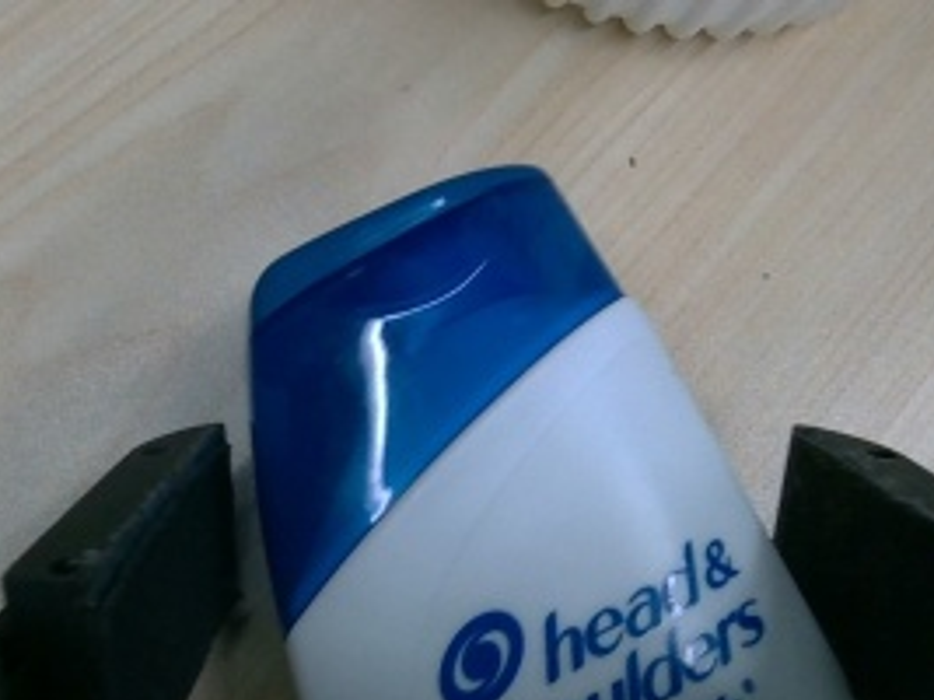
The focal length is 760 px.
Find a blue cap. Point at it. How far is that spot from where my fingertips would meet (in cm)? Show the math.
Where the fingertips would meet: pixel (502, 470), depth ≈ 11.4 cm
Blue cap: pixel (414, 351), depth ≈ 7.8 cm
Ahead = object depth - fingertip depth = 7.8 - 11.4 = -3.6 cm
Right of the fingertips ≈ -1.2 cm
Down from the fingertips ≈ -1.4 cm
Distance = √(ahead² + right² + down²) = √((-3.6)² + (-1.2)² + (-1.4)²) = 4.0 cm
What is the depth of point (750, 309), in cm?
12.0
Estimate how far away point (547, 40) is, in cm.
12.6
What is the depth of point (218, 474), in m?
0.085
